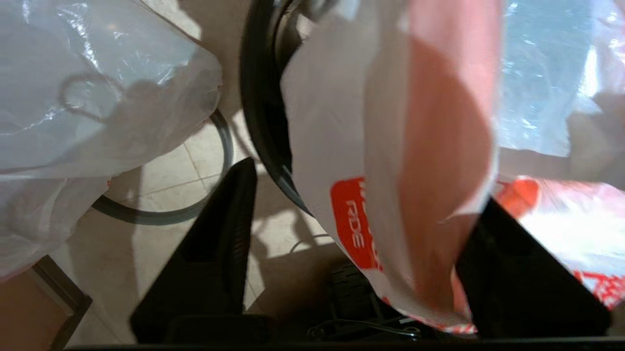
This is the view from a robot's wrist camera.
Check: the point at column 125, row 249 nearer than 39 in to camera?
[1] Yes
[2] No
[1]

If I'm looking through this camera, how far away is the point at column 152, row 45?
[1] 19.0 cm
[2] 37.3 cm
[2]

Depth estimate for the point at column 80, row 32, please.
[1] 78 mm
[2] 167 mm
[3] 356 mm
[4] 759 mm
[3]

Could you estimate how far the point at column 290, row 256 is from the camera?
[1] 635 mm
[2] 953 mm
[1]

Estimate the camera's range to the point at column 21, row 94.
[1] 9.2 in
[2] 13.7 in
[2]

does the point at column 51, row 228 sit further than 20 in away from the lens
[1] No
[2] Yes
[1]

